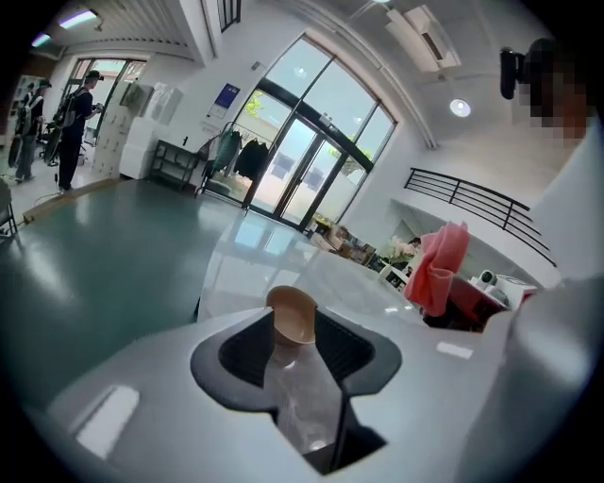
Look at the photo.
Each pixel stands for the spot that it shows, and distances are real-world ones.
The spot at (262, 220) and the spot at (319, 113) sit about 9.1 ft from each other.
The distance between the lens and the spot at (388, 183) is 12.3 ft.
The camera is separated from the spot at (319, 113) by 8.5 ft.
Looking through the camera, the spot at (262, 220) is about 10.1 ft away.
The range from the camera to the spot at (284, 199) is 11.1 ft.
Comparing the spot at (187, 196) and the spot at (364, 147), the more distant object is the spot at (364, 147).
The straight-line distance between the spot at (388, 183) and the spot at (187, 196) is 16.6 ft.
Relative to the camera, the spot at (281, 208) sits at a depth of 11.3 ft.
